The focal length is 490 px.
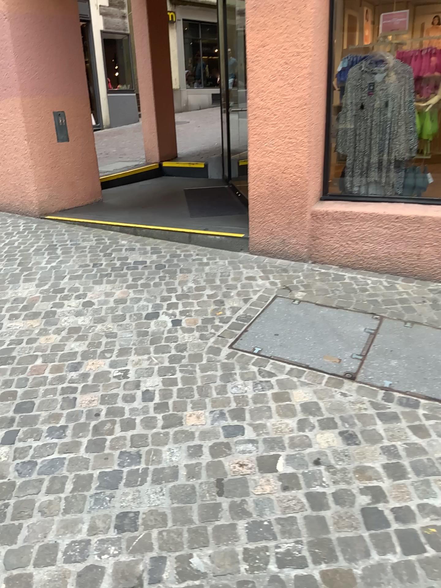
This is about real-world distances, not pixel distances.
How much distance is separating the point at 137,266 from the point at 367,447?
2.39 metres

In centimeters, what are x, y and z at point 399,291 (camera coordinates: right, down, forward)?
(122, 3, 332)

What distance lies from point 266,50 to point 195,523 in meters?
3.03

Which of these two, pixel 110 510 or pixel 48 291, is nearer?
pixel 110 510

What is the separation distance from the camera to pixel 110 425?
7.30 ft

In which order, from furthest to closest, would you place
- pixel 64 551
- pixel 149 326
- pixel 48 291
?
1. pixel 48 291
2. pixel 149 326
3. pixel 64 551

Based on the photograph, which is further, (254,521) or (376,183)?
(376,183)

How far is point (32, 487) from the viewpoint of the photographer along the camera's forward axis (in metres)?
1.91

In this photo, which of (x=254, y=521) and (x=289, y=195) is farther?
(x=289, y=195)

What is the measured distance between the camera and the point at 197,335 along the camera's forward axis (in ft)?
9.52

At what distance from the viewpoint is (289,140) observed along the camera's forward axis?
142 inches

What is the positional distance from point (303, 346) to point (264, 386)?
16.4 inches

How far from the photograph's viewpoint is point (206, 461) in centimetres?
200

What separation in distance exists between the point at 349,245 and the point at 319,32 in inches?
59.2

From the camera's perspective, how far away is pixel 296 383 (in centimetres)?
245

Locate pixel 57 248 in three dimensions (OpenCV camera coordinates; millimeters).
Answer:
(-1417, -345, 4270)

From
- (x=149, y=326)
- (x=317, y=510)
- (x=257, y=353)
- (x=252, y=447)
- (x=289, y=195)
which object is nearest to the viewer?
(x=317, y=510)

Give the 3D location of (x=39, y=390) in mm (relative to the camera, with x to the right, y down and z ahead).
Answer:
(-905, 516, 2451)

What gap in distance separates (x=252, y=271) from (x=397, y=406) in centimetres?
168

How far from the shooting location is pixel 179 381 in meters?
2.51

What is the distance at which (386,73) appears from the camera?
365 cm

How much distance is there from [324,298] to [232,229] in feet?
4.42

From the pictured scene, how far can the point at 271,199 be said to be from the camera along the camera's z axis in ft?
12.3
